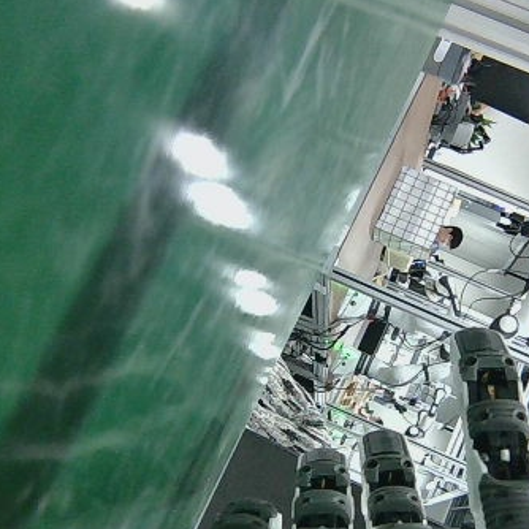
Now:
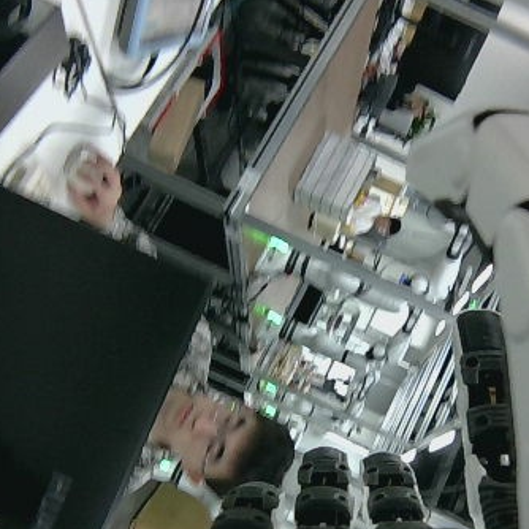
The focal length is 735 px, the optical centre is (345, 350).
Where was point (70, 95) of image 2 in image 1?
hidden
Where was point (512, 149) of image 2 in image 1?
moved
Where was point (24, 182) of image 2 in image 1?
hidden
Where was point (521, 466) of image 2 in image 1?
on the gripper
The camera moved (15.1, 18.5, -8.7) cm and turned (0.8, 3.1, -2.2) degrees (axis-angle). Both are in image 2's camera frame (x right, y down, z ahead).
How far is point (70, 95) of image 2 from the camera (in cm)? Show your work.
Match in image 1: hidden, so can't triangulate
Estimated depth ≈ 90.2 cm
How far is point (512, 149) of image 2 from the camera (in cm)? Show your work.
Match in image 1: it moved, so can't triangulate
Estimated depth ≈ 10.4 cm
